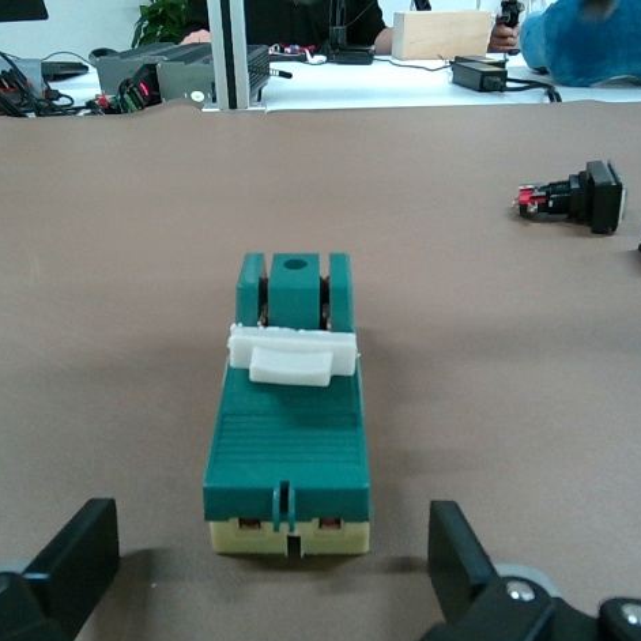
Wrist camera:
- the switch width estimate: 0.042 metres.
